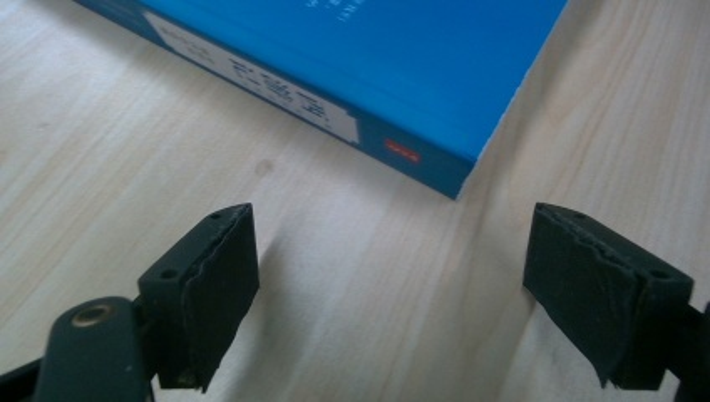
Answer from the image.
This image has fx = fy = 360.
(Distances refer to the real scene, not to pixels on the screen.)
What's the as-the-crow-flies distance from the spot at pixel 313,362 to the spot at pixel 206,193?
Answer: 6.3 cm
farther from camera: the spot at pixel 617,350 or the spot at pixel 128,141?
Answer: the spot at pixel 128,141
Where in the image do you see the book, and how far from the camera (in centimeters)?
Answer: 419,76, 9.9 cm
